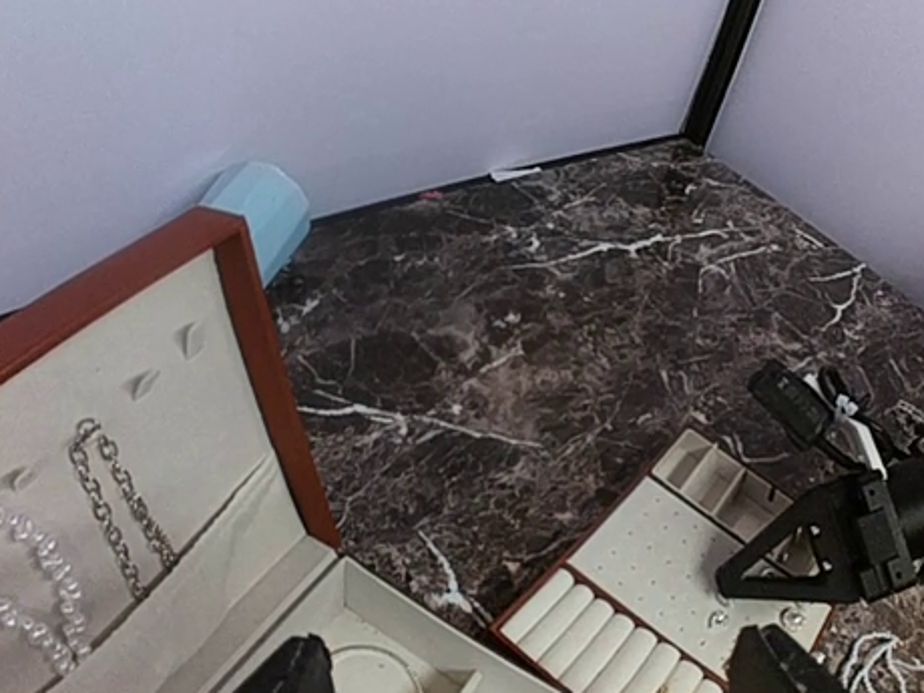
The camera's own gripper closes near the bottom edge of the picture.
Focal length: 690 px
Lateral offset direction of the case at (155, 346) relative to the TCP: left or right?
left
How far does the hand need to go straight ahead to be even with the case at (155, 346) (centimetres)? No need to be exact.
12
